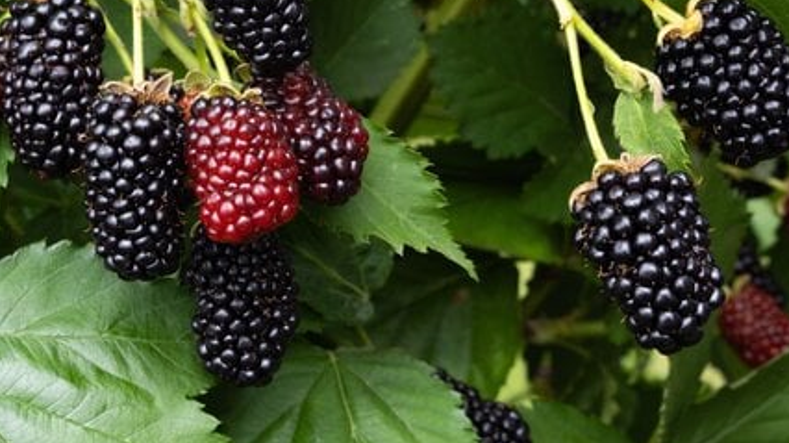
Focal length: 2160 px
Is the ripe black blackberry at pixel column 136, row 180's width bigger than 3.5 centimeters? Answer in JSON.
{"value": false}
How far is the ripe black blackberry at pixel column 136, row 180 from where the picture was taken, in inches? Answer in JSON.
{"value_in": 12.5}
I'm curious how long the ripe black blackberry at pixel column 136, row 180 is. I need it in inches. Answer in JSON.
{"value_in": 1.1}
